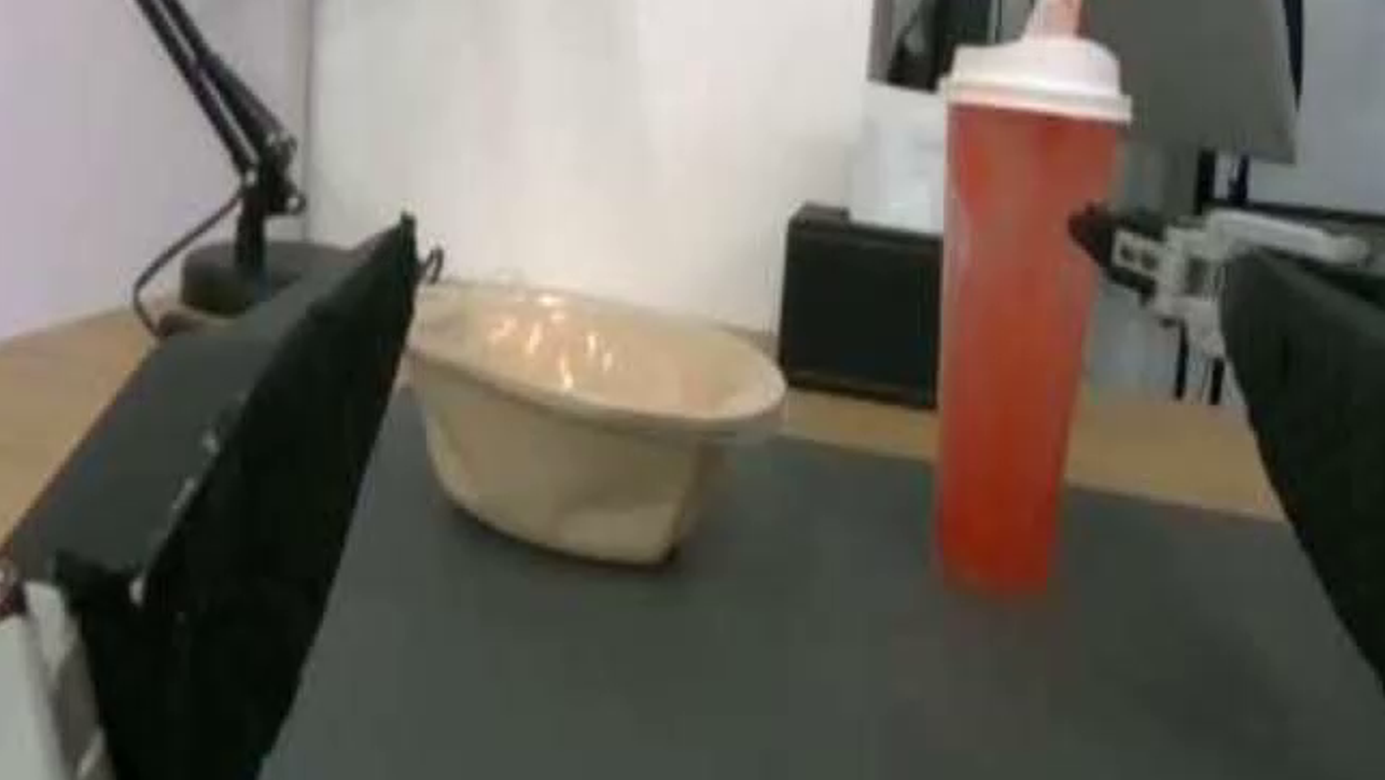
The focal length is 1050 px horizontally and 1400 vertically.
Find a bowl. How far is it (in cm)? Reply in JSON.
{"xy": [591, 414], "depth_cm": 42.7}
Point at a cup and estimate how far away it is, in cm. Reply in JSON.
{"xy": [1024, 341], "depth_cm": 46.6}
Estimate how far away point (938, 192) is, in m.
0.814
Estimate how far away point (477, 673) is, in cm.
38.4
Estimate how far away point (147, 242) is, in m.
1.011
